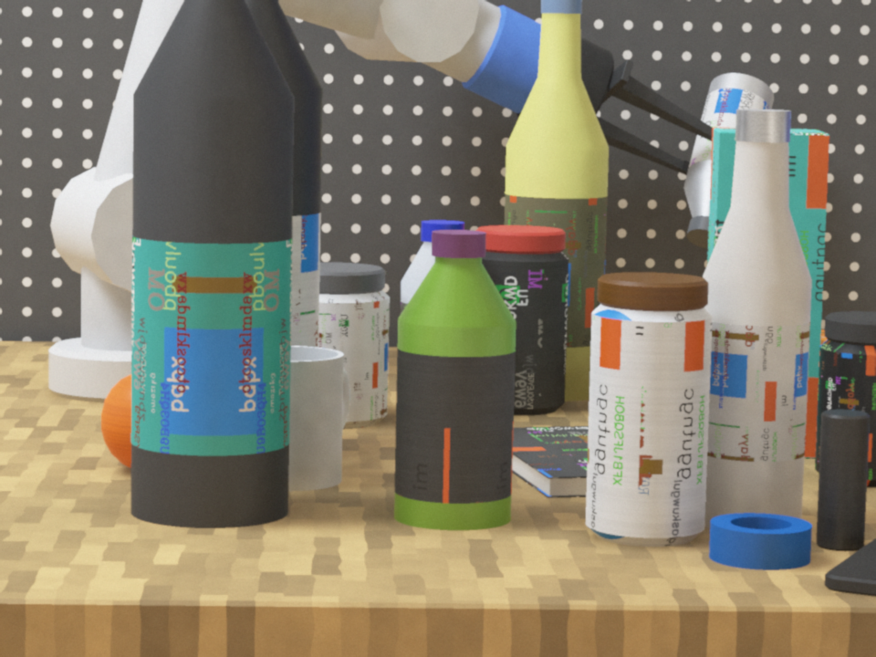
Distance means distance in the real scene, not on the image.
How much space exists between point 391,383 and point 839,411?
1.998 ft

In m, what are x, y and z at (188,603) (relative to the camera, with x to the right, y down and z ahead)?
(-0.118, 0.131, 1.137)

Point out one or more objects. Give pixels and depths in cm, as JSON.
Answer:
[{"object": "jar", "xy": [535, 307], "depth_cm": 168.5}]

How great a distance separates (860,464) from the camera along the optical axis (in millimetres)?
1272

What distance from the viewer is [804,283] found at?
1312 millimetres

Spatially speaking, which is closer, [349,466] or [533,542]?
[533,542]

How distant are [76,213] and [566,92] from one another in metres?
0.367

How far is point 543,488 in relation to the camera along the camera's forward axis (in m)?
1.419

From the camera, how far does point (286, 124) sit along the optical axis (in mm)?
1301

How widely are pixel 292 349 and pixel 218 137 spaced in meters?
0.224

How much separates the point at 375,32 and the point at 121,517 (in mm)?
645

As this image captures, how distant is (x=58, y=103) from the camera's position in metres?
2.018

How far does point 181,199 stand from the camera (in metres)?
1.279

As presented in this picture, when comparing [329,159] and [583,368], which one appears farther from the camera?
[329,159]

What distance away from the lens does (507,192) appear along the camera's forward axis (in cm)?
177.6

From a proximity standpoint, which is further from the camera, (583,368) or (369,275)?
(583,368)

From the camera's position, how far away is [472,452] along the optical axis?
4.278 feet

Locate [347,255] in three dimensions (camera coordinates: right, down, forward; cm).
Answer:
(-7.8, -6.2, 204.6)
